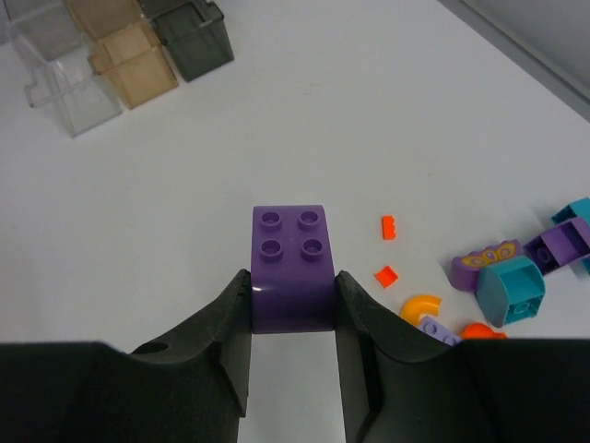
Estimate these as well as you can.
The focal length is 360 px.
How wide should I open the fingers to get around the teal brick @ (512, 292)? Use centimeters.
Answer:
Just about 5.9 centimeters.
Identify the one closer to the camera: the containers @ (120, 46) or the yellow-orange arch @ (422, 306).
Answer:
The yellow-orange arch is the nearer one.
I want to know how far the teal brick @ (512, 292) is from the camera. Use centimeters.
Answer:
It's 28.2 centimeters away.
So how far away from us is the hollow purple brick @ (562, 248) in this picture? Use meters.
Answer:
That's 0.296 meters.
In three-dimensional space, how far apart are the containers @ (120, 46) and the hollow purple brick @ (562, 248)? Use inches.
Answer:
Looks like 22.2 inches.
